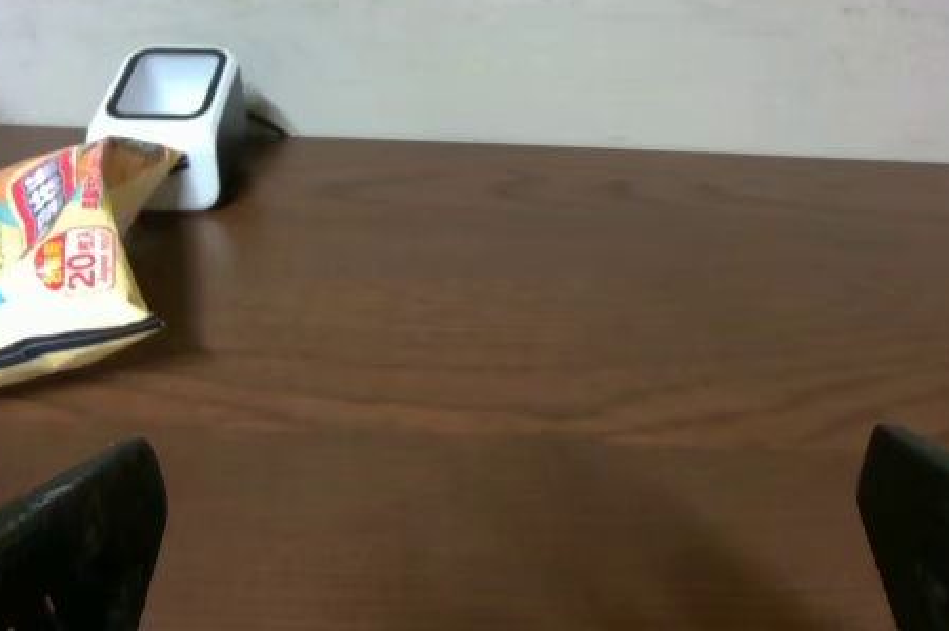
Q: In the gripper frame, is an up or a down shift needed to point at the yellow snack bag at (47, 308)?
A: down
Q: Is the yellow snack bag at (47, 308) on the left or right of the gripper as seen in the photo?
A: left
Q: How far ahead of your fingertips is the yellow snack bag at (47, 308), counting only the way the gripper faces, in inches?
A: 7.6
